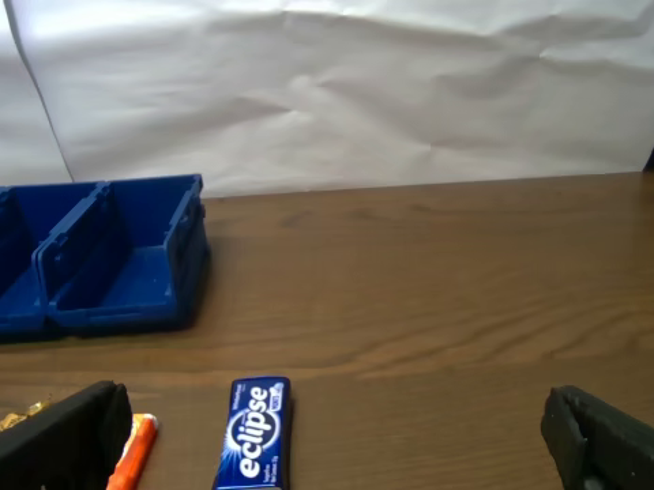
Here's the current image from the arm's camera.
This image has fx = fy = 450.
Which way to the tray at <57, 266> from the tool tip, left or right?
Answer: Going by the photo, left.
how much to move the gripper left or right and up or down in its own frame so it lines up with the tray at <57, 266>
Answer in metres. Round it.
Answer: Aligning the claw with the tray at <57, 266> in the tool frame takes 0.23 m to the left and 0.10 m down.
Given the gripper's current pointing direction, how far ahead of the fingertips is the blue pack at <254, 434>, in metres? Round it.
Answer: 0.10 m.
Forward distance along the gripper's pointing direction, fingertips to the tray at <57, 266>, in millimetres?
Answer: 223 mm.
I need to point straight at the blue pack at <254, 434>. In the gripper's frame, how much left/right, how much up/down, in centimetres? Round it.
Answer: Shift 5 cm to the left and 15 cm down.
